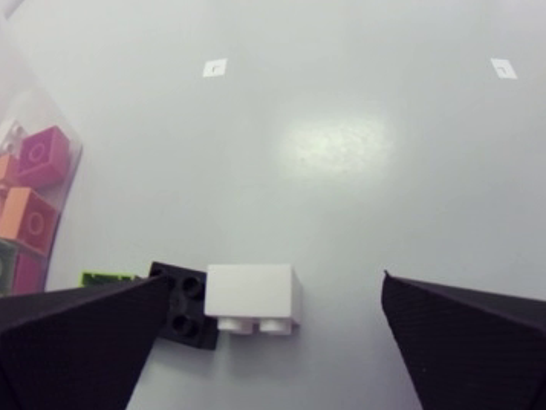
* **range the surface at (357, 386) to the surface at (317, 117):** 137 mm.
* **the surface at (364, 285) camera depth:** 144 mm.
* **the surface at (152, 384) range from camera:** 140 mm.
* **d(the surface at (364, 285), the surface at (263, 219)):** 57 mm.
